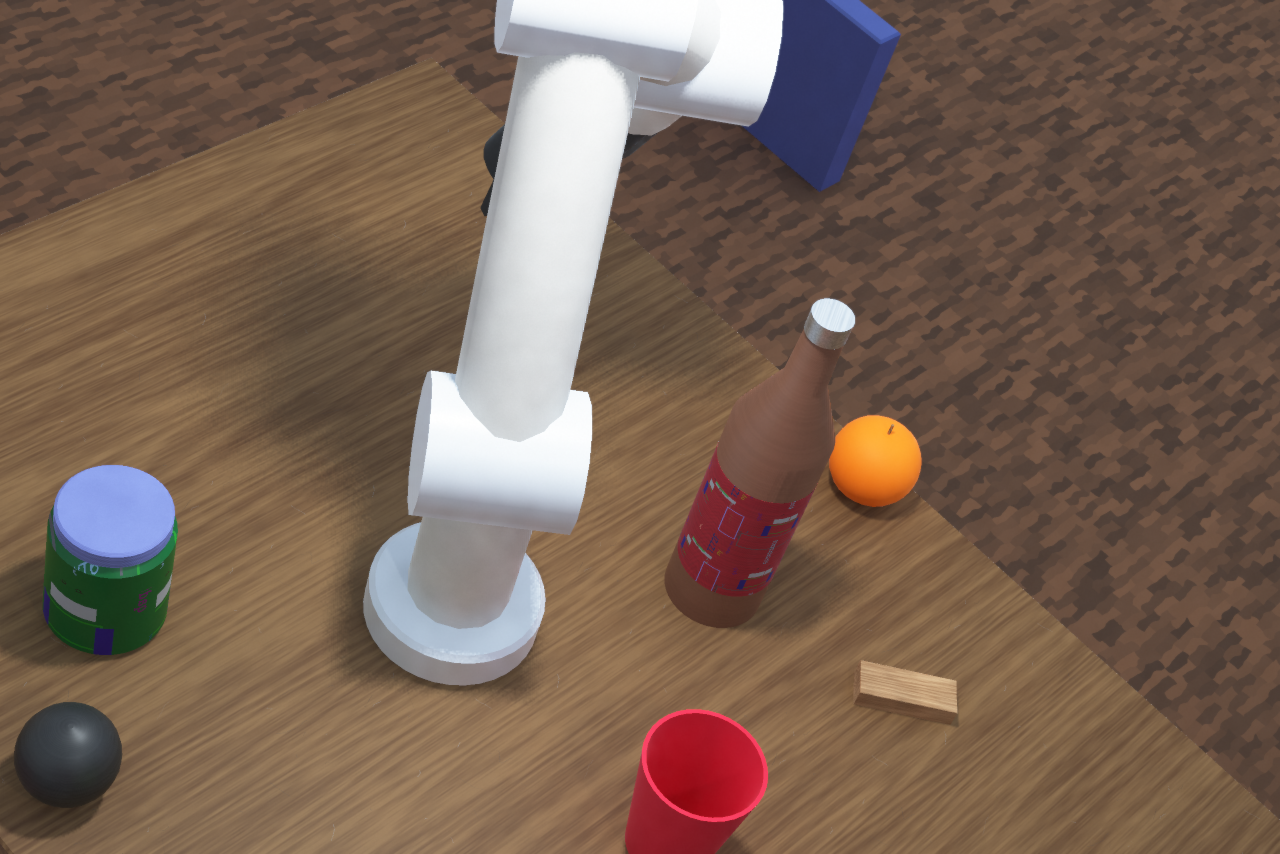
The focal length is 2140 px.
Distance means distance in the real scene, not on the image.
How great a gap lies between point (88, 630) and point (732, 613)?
18.29 inches

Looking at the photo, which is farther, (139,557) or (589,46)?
(139,557)

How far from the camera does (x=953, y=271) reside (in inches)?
133.28

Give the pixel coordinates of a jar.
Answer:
[109, 560]

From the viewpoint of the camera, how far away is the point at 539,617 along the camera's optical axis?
152.4 centimetres

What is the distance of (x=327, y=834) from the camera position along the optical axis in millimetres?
1408

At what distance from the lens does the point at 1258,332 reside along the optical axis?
11.382 ft

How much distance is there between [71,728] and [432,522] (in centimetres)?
27.0

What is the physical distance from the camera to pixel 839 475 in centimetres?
168.8

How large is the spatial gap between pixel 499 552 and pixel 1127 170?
8.114 ft

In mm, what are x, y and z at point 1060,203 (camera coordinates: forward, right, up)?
(3566, 700, 372)

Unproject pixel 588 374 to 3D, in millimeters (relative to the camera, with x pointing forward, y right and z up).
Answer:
(1739, -42, 43)

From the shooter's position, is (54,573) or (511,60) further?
(511,60)

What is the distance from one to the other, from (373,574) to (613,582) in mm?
192

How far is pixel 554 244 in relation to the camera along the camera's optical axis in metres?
1.309

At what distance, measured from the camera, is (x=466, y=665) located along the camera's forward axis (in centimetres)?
148.7

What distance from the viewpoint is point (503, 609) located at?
59.65 inches

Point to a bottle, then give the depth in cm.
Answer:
(760, 480), 147.6 cm

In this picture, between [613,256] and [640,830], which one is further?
[613,256]
